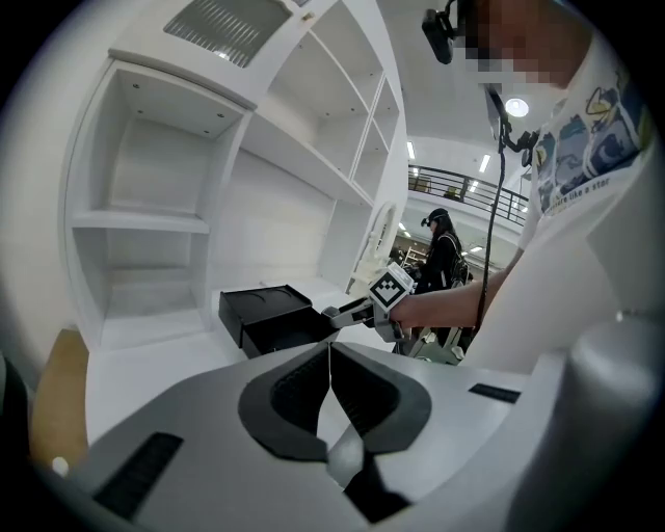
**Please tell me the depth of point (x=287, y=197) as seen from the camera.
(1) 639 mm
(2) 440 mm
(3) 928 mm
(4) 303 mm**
1

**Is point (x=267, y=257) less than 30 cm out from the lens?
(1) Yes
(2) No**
2

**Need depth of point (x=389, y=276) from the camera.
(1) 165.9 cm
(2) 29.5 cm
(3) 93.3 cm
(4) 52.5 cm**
2

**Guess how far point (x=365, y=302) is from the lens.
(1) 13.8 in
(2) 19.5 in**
1

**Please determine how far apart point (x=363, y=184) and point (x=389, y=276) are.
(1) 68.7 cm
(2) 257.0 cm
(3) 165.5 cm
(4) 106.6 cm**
1

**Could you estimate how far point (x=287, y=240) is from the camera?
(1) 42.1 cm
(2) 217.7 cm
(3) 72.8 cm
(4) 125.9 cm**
3

